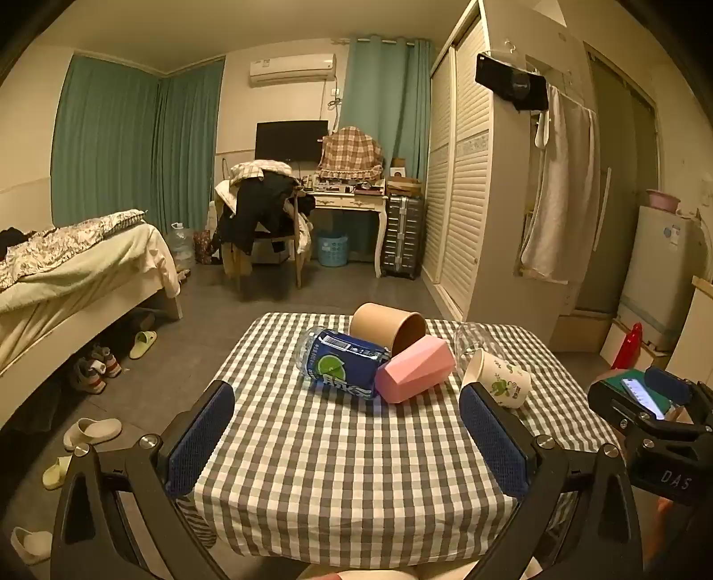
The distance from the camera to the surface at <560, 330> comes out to 1.26 metres.
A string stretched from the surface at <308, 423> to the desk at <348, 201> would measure 2.11 metres.
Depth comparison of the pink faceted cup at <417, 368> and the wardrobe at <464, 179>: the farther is the wardrobe.
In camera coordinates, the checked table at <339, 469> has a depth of 0.23 metres.
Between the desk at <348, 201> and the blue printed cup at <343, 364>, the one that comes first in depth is the blue printed cup.
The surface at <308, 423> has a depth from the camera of 0.29 metres.
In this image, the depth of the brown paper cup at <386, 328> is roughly 0.36 metres.
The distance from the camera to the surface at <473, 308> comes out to 1.23 metres.
